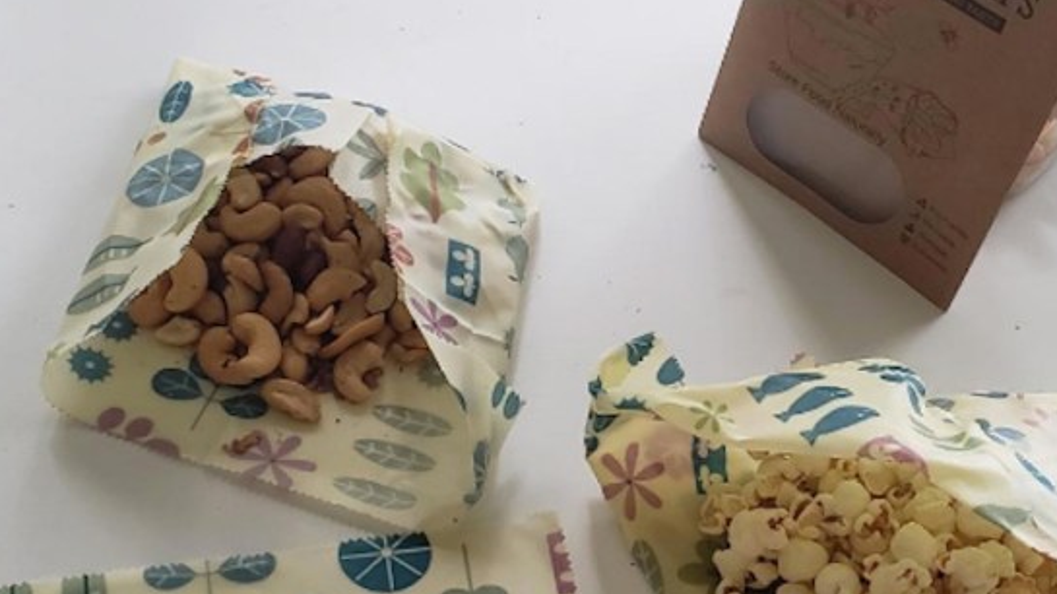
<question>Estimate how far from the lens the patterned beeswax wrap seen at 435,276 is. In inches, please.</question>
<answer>About 33.1 inches.</answer>
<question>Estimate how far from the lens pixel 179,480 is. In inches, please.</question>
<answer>About 31.9 inches.</answer>
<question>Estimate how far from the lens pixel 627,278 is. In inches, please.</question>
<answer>About 34.7 inches.</answer>
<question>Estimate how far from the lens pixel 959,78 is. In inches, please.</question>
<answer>About 32.7 inches.</answer>
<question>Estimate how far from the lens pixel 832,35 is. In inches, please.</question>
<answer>About 33.7 inches.</answer>
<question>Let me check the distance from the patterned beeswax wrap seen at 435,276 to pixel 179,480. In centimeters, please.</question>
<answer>About 11.0 centimeters.</answer>
